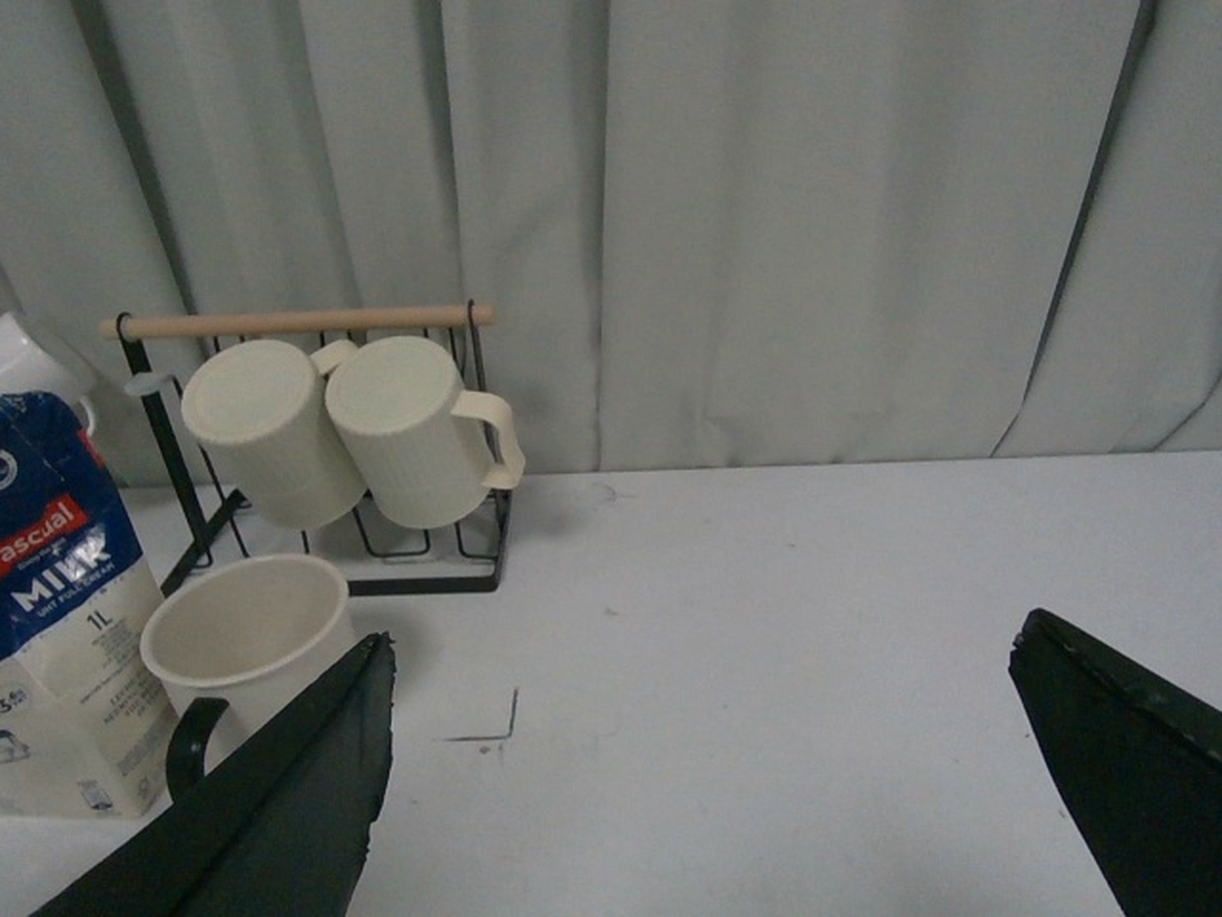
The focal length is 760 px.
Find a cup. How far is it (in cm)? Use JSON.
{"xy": [405, 415], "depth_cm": 41.4}
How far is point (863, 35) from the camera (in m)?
0.436
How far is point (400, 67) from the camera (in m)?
0.431
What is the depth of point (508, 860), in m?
0.348
